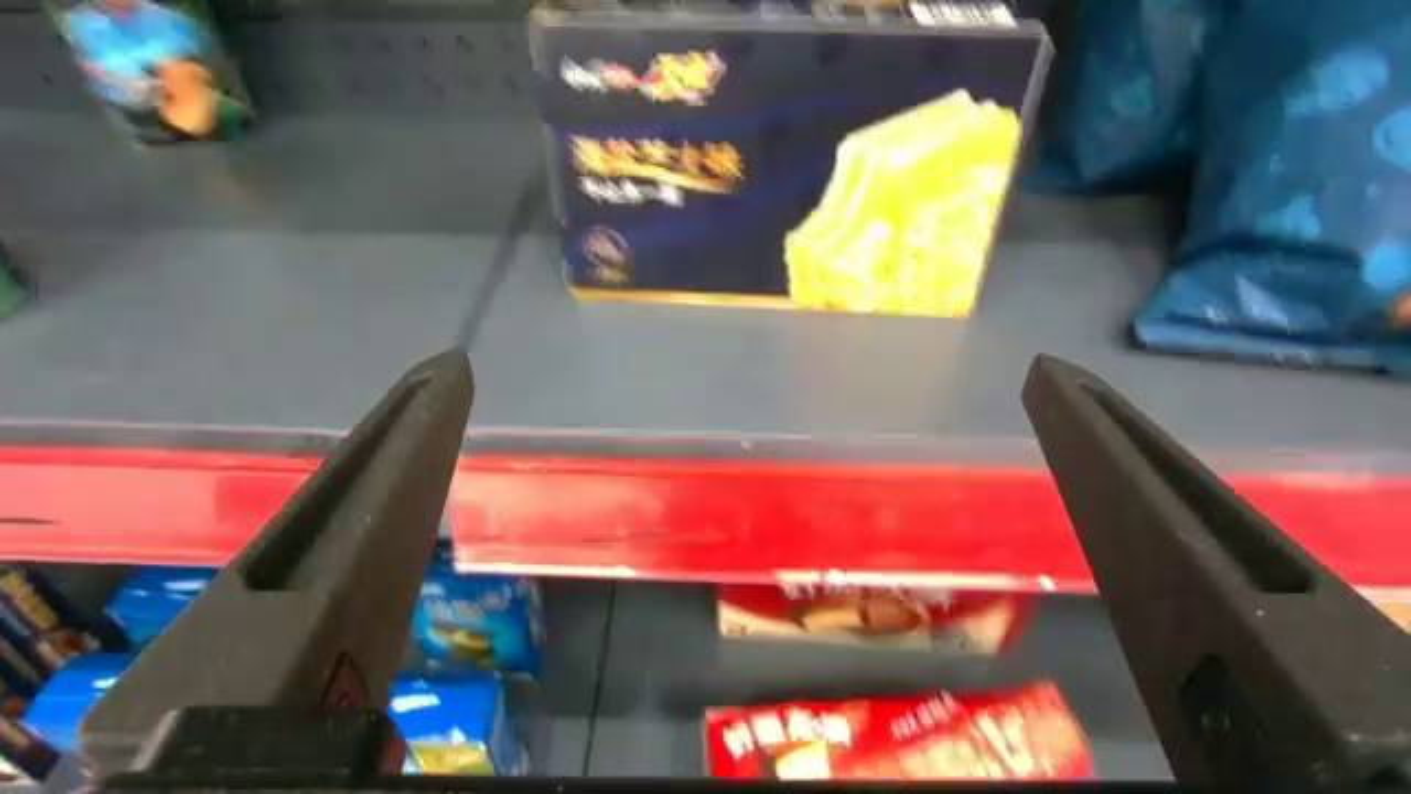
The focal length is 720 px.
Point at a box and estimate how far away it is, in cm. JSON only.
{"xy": [785, 140], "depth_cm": 27.6}
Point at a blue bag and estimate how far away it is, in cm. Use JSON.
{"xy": [1286, 290], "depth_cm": 26.8}
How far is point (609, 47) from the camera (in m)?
0.252
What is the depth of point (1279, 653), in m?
0.068
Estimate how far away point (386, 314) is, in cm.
30.1
